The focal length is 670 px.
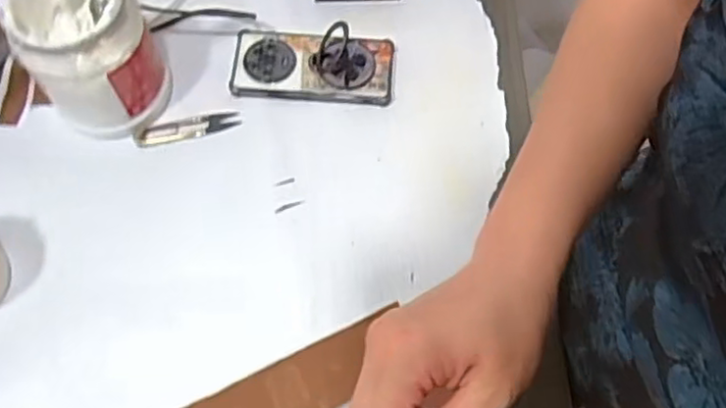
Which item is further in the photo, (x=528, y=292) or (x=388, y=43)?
(x=388, y=43)

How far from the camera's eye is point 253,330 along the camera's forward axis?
621 millimetres

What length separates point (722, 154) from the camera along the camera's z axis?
0.230 metres

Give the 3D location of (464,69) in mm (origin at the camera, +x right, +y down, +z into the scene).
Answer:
(115, -153, 744)

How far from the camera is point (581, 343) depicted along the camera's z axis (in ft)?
1.695

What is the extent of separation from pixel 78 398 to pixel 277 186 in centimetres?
25.9

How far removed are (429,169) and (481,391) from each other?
401 millimetres

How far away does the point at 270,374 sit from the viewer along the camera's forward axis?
1.992 feet

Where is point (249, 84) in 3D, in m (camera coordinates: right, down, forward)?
(-0.121, -0.129, 0.718)

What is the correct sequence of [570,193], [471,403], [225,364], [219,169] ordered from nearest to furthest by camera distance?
1. [471,403]
2. [570,193]
3. [225,364]
4. [219,169]

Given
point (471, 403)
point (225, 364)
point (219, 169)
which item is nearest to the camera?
point (471, 403)

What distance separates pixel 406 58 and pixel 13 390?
0.504m

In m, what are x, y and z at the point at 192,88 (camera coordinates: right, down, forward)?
(-0.183, -0.125, 0.725)

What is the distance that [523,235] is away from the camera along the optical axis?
341 mm

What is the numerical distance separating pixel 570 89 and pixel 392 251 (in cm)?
33.1

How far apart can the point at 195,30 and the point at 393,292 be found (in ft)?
1.258

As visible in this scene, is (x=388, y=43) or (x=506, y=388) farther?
(x=388, y=43)

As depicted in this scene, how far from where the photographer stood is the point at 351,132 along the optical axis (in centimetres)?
70.5

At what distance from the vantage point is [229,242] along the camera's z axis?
2.153ft

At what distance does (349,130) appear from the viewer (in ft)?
2.317

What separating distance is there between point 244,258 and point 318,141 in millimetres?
145

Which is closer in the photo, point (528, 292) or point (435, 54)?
point (528, 292)

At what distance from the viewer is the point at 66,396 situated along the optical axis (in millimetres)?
598
